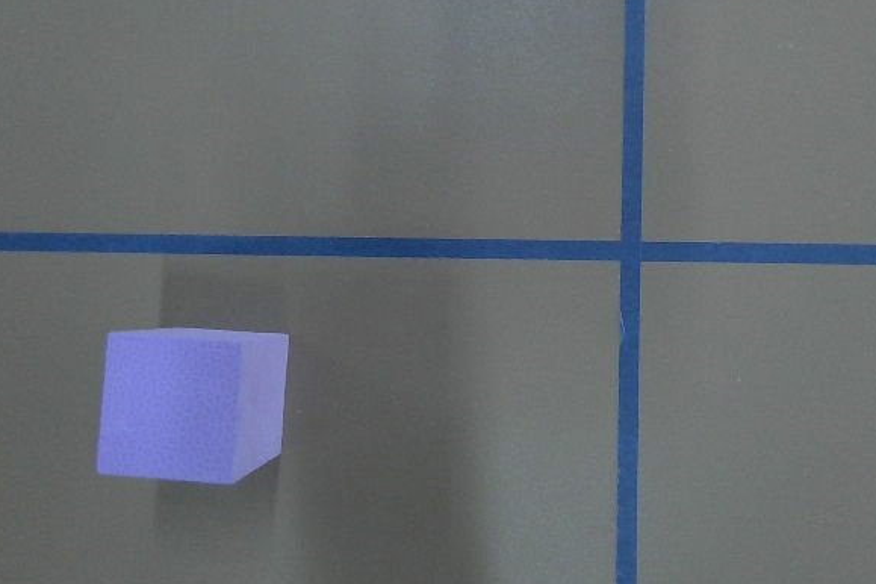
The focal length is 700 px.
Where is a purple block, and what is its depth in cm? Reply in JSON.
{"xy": [189, 407], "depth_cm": 29.7}
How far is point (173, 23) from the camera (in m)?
0.367
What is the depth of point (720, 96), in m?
0.351
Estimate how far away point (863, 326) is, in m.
0.344
